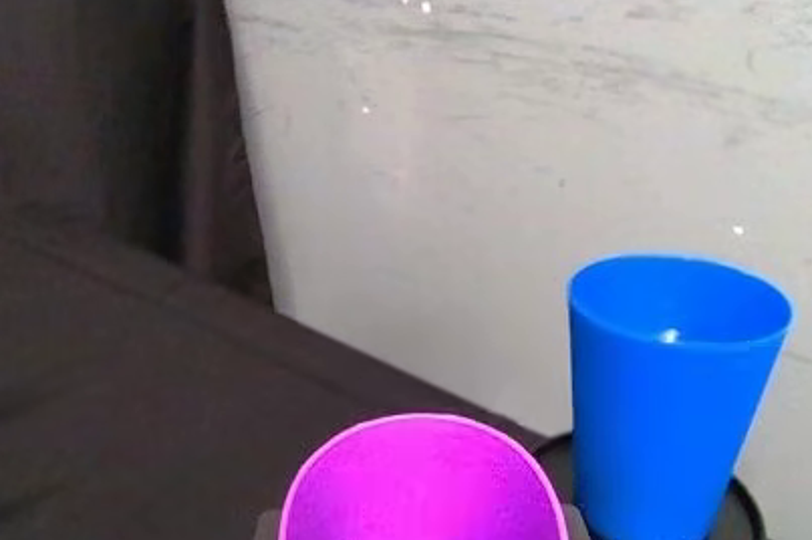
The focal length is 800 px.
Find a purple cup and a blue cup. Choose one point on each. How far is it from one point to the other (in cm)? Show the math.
Purple cup: at (424, 538), depth ~ 17.2 cm
Blue cup: at (651, 424), depth ~ 22.4 cm
Offset in the image plane ~ 7.0 cm
Depth offset = 22.4 - 17.2 = 5.2 cm
Distance = sqrt(offset in the image plane**2 + depth offset**2) = sqrt(7.0**2 + 5.2**2) = 8.7 cm
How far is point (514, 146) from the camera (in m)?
0.733
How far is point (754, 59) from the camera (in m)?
0.558
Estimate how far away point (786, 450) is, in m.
0.645
